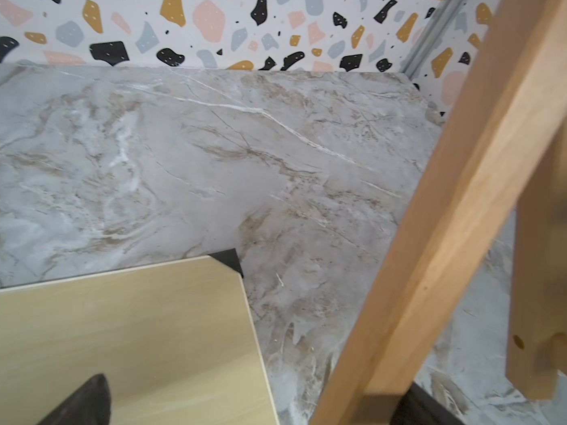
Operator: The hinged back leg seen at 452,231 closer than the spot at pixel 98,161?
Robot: yes
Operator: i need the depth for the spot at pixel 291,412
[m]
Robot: 0.242 m
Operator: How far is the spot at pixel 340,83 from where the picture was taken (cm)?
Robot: 60.0 cm
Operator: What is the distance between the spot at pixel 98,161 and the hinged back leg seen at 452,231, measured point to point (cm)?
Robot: 37.2 cm
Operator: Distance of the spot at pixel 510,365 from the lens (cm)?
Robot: 17.0 cm
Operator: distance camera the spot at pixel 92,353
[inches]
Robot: 8.3 in
